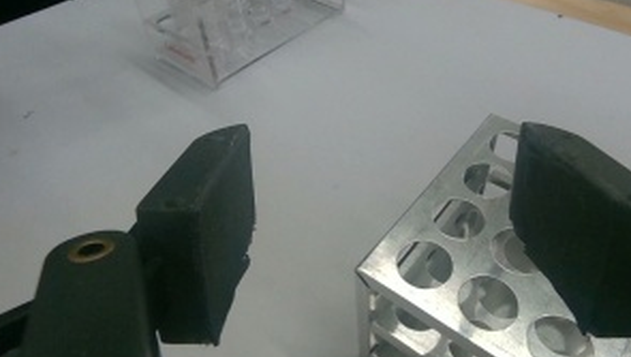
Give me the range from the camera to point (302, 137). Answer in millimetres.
It's about 309 millimetres away.
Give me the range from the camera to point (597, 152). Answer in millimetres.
It's about 84 millimetres away.
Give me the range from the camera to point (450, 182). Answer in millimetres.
It's about 177 millimetres away.
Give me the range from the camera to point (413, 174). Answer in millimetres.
It's about 281 millimetres away.
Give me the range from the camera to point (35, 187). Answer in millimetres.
It's about 296 millimetres away.
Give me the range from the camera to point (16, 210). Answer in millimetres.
It's about 284 millimetres away.
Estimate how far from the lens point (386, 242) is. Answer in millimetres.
The depth is 162 millimetres.
